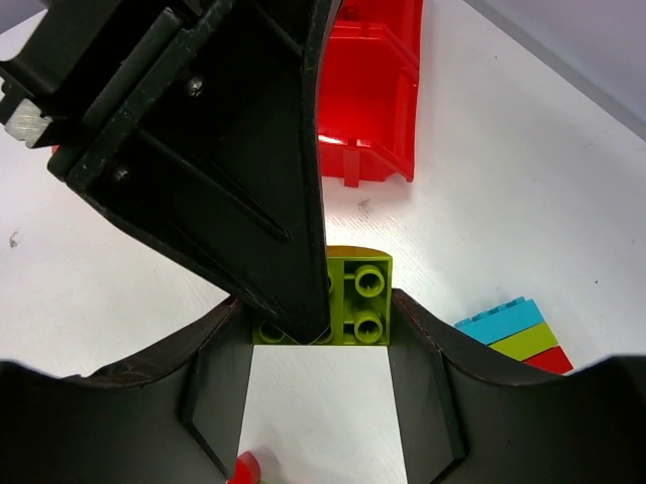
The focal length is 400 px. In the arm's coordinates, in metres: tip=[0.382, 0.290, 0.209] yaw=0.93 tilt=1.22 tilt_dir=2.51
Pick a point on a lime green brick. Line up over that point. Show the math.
Lime green brick: pixel (535, 340)
Going straight down, the gripper lands at: (319, 296)
Gap right in the image: about 0.152 m
Gap up in the image: about 0.001 m
Image right, in the arm's axes = (cos(yaw), sin(yaw)) = (cos(0.93), sin(0.93)) = (0.598, 0.802)
Image up, in the arm's axes = (-sin(yaw), cos(yaw)) = (-0.802, 0.598)
Move = gap right * image right + gap up * image up = 0.152 * (0.598, 0.802) + 0.001 * (-0.802, 0.598) = (0.090, 0.123) m
Target = tip + move = (0.382, 0.290) + (0.090, 0.123) = (0.472, 0.413) m
Distance to move = sqrt(0.090^2 + 0.123^2) = 0.152 m
Already lined up (within 0.02 m)? 0.152 >= 0.02, so no
